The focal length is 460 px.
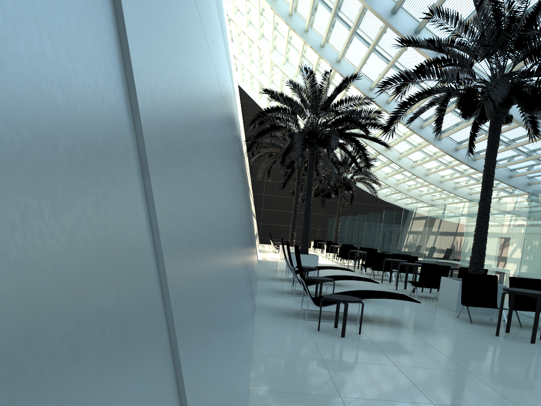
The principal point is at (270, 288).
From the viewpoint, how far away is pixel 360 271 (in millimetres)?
18634

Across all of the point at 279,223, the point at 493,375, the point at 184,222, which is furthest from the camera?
the point at 279,223

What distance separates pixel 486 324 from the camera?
844 centimetres

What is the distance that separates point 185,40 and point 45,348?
2.53m

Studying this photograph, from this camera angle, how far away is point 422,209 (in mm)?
17129

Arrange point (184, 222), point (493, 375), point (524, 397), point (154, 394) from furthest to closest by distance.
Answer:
point (493, 375), point (524, 397), point (184, 222), point (154, 394)

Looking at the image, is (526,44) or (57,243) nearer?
(57,243)

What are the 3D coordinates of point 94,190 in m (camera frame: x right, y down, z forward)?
(-0.34, -0.19, 0.88)

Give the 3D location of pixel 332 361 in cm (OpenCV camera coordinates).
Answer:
(68, 81, 509)

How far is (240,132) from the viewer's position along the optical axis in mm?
17278

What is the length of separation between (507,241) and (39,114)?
39.6 ft

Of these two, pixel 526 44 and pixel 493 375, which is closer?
pixel 493 375

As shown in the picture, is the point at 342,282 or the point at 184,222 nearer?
the point at 184,222

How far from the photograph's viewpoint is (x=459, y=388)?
453 centimetres

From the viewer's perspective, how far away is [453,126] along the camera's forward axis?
19.9 meters

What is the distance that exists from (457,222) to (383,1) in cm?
739

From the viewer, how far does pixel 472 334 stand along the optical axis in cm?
740

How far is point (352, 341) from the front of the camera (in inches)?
242

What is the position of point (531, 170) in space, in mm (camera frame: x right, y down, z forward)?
(11125, -5044, 19654)

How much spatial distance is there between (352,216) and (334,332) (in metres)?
23.4

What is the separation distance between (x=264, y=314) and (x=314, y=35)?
17.4m

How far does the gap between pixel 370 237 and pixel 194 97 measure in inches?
852

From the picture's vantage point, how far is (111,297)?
2.95ft
